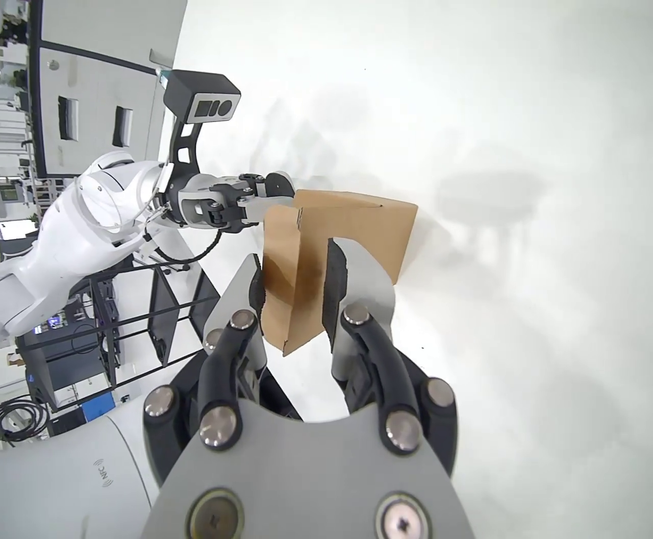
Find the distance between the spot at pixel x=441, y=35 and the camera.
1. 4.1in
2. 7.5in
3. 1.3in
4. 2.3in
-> 2
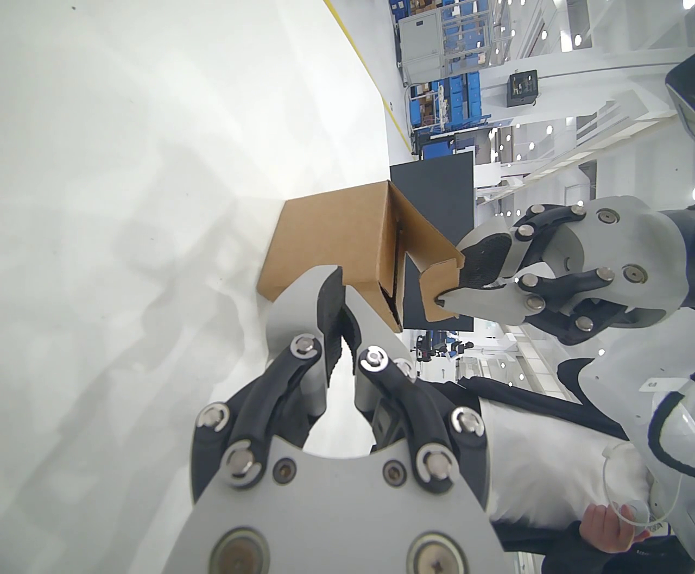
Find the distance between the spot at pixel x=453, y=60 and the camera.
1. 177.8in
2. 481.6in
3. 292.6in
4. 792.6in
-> 1
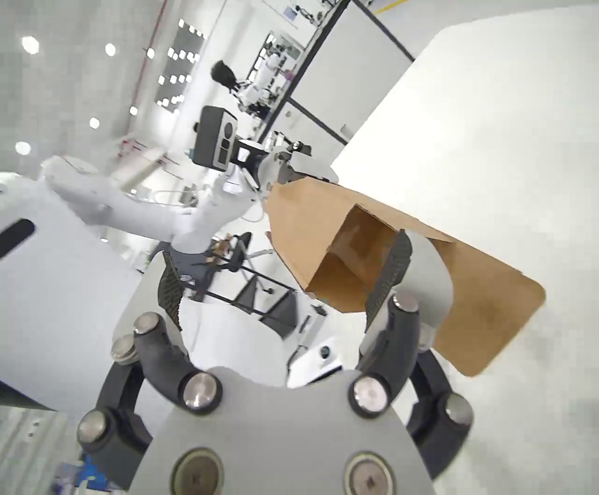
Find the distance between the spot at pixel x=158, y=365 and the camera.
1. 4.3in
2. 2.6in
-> 2
